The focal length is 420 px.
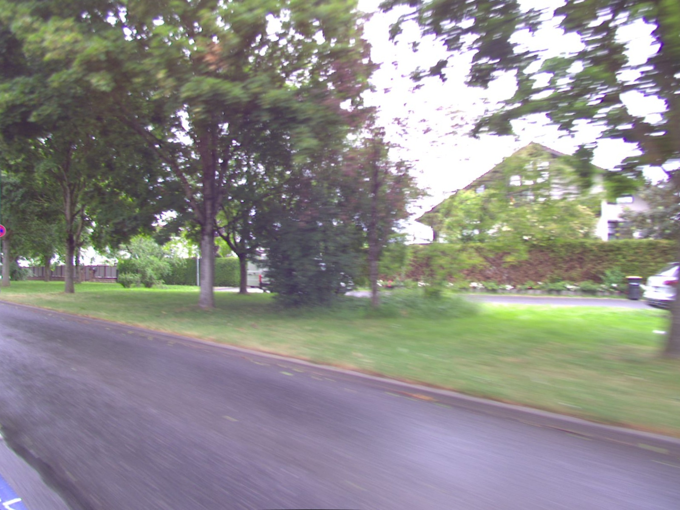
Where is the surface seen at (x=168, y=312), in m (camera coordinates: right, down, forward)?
(-5.53, 1.80, 13.34)

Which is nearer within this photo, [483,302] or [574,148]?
[574,148]

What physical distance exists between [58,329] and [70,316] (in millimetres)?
1628

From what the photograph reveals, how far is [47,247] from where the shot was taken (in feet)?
90.0

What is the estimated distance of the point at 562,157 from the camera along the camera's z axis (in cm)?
1035

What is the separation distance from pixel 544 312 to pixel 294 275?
27.7 feet

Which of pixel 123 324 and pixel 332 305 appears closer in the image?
pixel 123 324

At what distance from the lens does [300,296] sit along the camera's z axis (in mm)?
12483

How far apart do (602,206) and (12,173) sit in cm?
2250

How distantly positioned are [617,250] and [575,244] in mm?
1876

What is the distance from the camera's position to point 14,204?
769 inches

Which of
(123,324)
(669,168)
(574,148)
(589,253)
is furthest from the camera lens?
(589,253)

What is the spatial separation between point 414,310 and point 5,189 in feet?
67.5

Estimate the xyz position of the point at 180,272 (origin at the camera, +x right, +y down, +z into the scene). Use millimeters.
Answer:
(-14700, 1541, 38167)

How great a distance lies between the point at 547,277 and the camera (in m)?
24.5

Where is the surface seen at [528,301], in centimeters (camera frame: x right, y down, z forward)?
(1005, 239, 2344)

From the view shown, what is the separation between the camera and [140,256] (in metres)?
29.9

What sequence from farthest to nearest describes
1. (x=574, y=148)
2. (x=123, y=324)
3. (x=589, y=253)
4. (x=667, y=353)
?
1. (x=589, y=253)
2. (x=123, y=324)
3. (x=574, y=148)
4. (x=667, y=353)

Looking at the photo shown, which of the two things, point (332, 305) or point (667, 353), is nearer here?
point (667, 353)

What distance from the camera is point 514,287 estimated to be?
2527 cm

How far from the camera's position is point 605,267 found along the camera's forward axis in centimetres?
2321

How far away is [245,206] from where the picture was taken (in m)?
16.8

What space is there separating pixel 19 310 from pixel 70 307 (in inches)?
65.1
